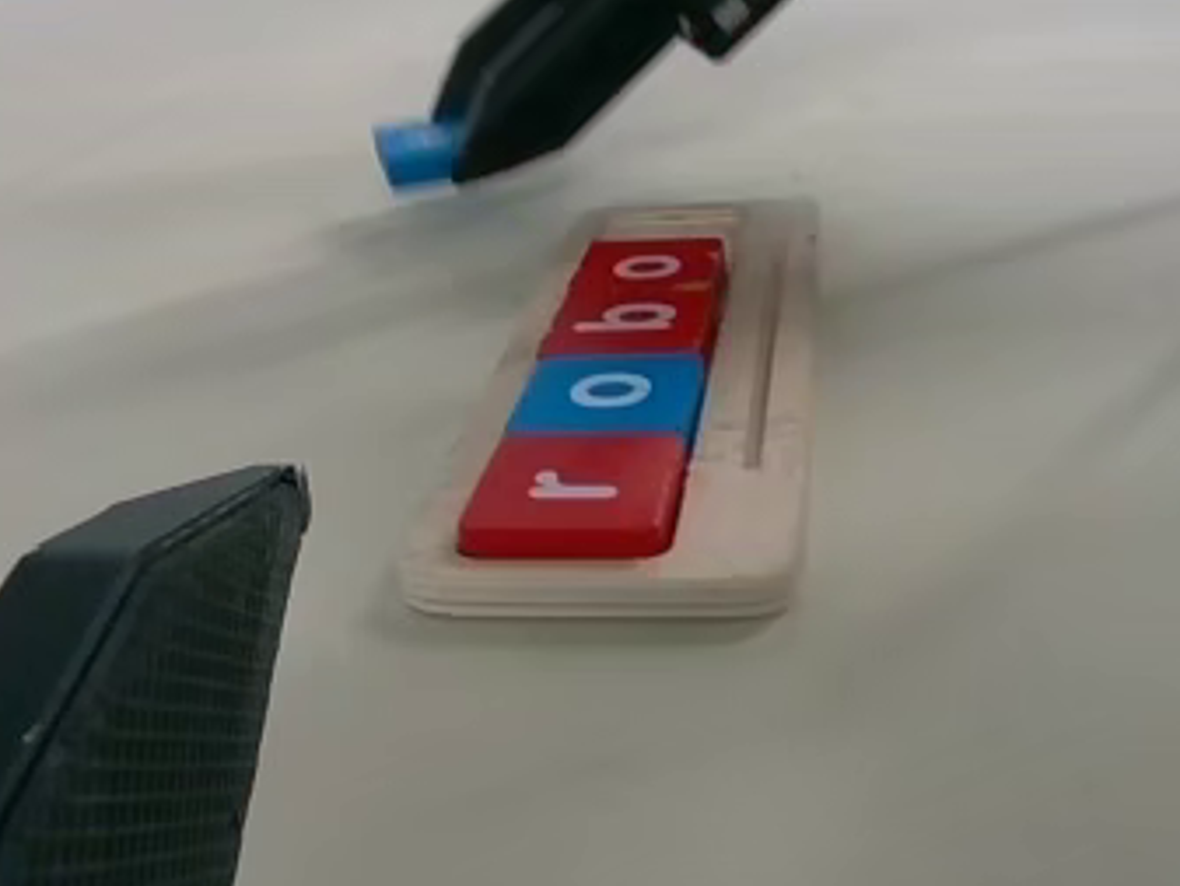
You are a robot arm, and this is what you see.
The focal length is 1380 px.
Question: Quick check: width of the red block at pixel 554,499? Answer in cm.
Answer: 3.5

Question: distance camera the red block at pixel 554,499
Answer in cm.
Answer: 22.9

